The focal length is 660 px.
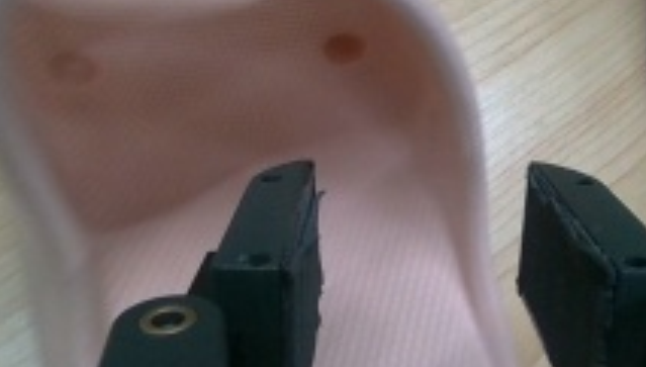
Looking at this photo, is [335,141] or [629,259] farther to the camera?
[335,141]

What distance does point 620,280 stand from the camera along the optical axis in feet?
0.241

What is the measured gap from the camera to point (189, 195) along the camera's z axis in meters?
0.164

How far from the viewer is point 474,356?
5.93 inches

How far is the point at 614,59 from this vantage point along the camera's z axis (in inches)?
8.29

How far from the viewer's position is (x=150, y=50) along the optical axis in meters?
0.170

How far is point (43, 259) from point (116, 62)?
0.167 feet

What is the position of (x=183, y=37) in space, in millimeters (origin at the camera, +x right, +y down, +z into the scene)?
(-34, -36, 171)

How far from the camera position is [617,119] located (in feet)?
0.651

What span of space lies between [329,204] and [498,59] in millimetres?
79

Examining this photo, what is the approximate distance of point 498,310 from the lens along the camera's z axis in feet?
0.520

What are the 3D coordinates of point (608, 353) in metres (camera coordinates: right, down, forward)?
(0.035, 0.021, 0.076)

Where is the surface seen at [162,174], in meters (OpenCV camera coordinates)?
(-0.039, -0.002, 0.166)

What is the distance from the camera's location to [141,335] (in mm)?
73

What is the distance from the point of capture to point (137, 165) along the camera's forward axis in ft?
0.542

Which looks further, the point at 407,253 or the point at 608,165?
the point at 608,165

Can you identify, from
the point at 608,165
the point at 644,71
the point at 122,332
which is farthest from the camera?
the point at 644,71

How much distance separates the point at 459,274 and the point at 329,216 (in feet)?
0.117

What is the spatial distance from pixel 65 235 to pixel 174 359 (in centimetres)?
9.0

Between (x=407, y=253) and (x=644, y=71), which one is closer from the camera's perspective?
(x=407, y=253)

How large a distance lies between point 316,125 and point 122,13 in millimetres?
55

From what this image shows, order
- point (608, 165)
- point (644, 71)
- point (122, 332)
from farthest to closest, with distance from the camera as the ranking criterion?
point (644, 71) → point (608, 165) → point (122, 332)

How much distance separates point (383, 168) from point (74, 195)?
0.073 metres
